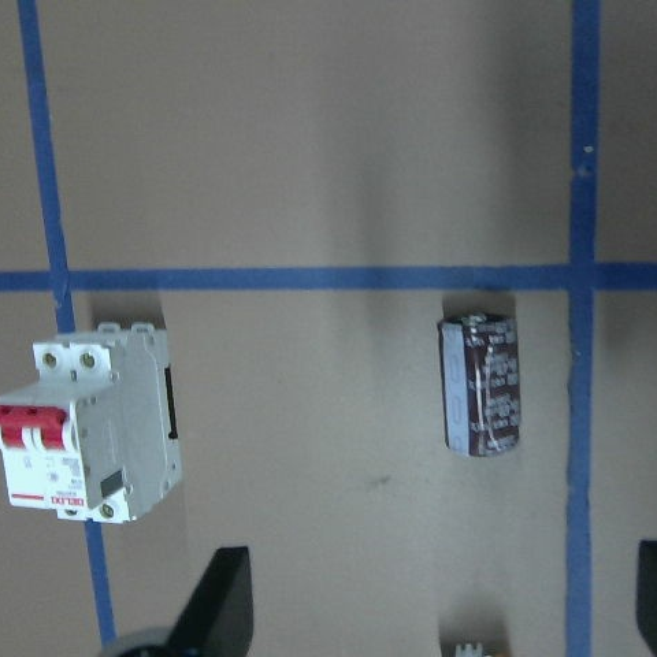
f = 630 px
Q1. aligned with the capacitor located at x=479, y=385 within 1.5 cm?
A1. No

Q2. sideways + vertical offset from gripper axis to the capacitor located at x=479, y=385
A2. Right 2.2 cm / up 2.8 cm

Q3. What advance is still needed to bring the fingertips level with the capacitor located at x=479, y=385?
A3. About 8.3 cm

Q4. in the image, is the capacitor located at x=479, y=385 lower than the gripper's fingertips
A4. No

